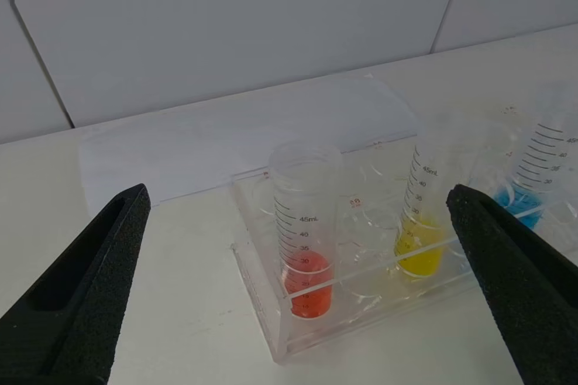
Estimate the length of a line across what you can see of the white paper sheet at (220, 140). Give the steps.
Real size ≈ 30.6 cm
Opposite edges: (81, 178), (394, 93)
Size in pixels = √((394 − 81)² + (178 − 93)²) = 324 px
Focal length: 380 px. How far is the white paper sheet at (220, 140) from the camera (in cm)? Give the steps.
Depth = focal length × real size / size in pixels = 380 × 30.6 / 324 = 35.9 cm
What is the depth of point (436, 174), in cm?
17.8
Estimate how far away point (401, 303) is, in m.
0.249
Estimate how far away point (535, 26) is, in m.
0.469
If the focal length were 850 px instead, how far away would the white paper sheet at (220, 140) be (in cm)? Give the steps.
Depth = focal length × real size / size in pixels = 850 × 30.6 / 324 = 80.3 cm
